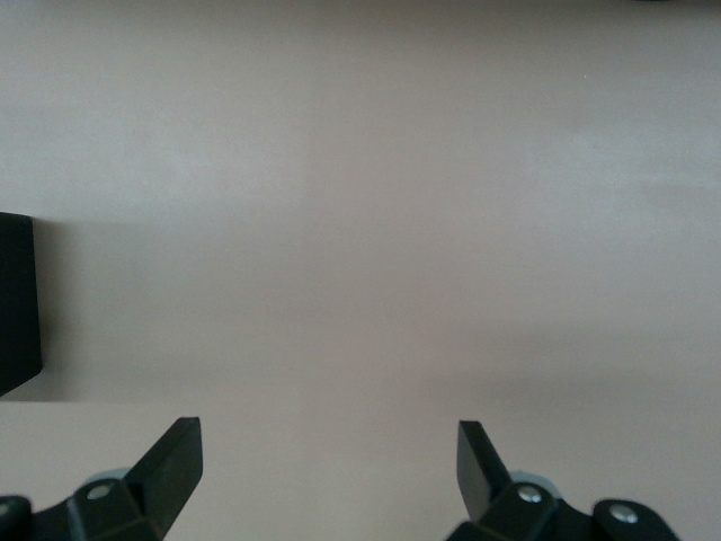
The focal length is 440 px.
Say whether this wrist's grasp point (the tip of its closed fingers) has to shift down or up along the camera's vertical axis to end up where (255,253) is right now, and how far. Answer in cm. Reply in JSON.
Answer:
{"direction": "up", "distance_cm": 8.6}

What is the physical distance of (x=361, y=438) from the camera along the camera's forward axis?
0.616m

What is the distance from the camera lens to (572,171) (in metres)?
0.581

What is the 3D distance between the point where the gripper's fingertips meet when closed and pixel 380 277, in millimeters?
435

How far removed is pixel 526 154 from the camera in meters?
0.579

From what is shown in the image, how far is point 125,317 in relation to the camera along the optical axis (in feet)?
1.959

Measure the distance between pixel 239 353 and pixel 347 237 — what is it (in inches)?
8.65

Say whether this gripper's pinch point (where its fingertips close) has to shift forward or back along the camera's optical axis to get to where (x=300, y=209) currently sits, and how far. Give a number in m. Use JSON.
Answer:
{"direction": "forward", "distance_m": 0.420}

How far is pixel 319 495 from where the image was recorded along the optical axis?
0.624 metres

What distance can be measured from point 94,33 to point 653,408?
3.004 feet

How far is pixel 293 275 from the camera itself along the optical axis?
0.593 meters

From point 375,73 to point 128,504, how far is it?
0.566 meters

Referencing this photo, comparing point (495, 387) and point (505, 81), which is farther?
point (495, 387)

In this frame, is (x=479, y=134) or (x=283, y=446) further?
(x=283, y=446)

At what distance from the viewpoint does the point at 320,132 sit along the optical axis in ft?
1.885

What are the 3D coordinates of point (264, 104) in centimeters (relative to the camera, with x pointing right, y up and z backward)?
(-13.0, 22.1, -57.0)

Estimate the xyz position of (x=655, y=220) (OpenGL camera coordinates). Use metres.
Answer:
(0.397, 0.071, -0.588)

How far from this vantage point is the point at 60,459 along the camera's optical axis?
2.014ft

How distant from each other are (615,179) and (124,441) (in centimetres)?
77.1

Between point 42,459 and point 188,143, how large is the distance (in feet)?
1.614

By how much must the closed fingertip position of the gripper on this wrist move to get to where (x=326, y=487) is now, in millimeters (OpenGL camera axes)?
(-43, -249, -459)

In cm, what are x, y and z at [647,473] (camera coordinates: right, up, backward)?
(41.0, -29.1, -62.3)

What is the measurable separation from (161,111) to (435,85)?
1.187 ft

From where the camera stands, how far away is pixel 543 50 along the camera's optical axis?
0.565 metres

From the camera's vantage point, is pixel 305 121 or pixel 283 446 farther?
pixel 283 446
